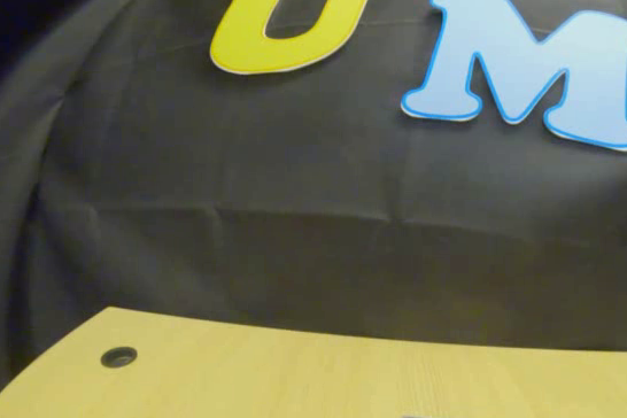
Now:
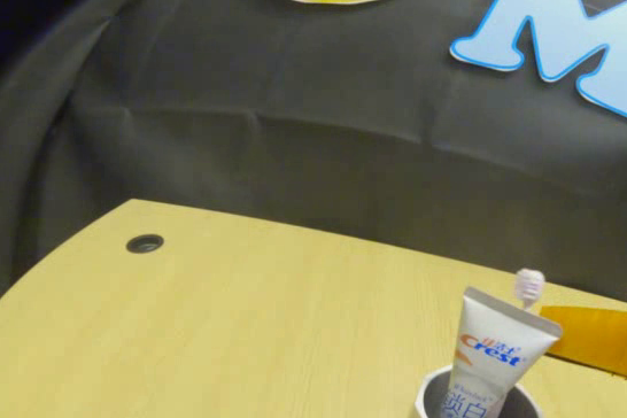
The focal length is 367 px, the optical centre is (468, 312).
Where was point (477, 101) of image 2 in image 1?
[441, 161]
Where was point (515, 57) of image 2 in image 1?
[472, 103]
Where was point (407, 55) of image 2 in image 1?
[357, 120]
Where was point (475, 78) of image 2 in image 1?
[435, 135]
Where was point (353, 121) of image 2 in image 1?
[313, 204]
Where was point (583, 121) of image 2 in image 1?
[560, 161]
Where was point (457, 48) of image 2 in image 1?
[409, 104]
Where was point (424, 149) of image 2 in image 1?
[395, 225]
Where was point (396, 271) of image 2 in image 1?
[388, 365]
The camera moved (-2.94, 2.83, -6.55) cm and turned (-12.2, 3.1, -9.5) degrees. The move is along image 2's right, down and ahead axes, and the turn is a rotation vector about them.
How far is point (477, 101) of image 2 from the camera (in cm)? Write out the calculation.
Same point in image 1: (441, 161)
Lens distortion: too large to triangulate
Estimated depth ≈ 50.0 cm
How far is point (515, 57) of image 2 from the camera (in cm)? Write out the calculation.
Same point in image 1: (472, 103)
Lens distortion: too large to triangulate
Estimated depth ≈ 45.5 cm
